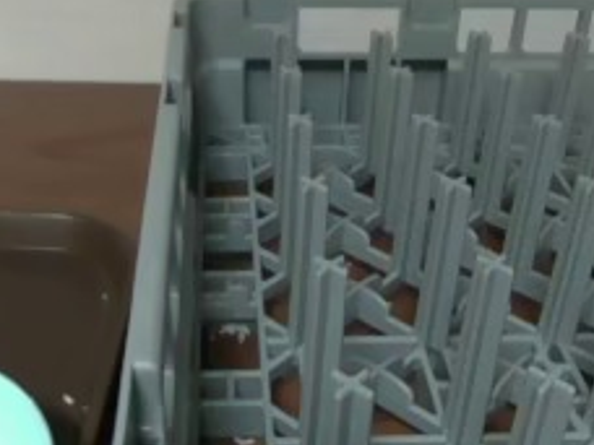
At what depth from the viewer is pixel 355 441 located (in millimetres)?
224

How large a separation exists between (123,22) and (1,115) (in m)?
0.106

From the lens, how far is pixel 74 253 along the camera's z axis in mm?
418

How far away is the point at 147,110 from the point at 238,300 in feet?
0.766

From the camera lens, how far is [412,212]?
38.3 cm

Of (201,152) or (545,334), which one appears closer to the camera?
(545,334)

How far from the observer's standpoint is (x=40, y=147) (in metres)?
0.512

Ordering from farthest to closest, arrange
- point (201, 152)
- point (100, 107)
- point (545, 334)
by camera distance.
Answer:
point (100, 107), point (201, 152), point (545, 334)

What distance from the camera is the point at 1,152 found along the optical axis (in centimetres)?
50.7

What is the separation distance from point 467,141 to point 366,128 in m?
0.061

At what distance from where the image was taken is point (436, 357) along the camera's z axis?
0.353 meters

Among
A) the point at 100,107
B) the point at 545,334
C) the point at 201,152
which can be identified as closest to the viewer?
the point at 545,334

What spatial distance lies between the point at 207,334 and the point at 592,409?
15.5 cm

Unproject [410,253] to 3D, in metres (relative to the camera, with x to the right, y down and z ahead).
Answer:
(0.052, 0.014, 0.397)

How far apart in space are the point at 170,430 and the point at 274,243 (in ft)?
0.679

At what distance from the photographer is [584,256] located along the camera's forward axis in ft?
1.097

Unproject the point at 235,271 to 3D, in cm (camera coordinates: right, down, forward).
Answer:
(-2.8, 2.2, 38.6)

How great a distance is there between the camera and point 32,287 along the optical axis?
394mm

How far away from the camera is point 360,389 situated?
218 mm

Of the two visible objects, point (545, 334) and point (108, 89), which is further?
point (108, 89)

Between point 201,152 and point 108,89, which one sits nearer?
point 201,152

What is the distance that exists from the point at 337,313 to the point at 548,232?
194mm

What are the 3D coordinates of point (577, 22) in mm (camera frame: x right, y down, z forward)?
(166, -120, 509)
